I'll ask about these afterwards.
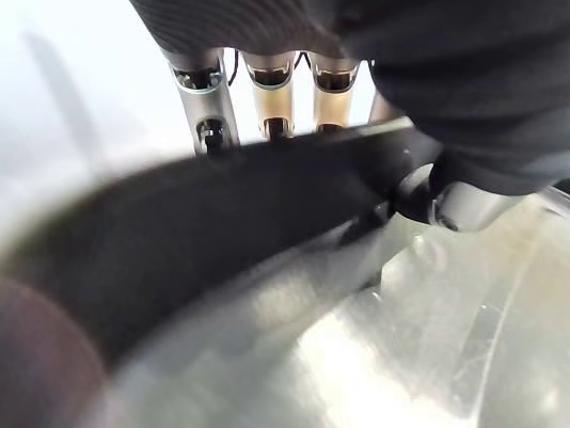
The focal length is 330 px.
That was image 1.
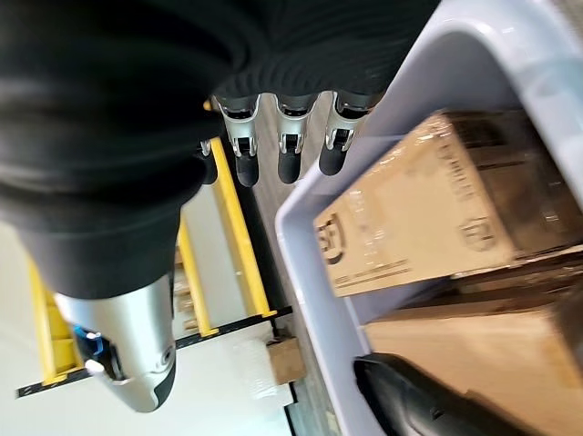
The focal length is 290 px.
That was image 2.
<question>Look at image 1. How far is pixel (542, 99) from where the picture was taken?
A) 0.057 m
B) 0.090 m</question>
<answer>A</answer>
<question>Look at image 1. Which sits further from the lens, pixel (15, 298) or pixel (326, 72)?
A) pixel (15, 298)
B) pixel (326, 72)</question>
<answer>B</answer>
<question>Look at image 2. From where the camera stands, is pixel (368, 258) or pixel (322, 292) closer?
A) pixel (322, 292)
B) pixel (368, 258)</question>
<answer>B</answer>
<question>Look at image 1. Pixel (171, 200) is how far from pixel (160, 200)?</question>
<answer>0.003 m</answer>
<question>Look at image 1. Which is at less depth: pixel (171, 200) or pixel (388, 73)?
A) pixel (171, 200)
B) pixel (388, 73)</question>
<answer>B</answer>
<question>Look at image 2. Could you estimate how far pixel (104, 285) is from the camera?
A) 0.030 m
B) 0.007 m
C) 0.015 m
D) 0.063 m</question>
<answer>D</answer>
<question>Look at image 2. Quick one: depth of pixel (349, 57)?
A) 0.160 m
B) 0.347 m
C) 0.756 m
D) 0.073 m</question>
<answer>D</answer>
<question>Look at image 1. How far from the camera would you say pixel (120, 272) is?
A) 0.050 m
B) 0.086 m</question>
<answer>B</answer>
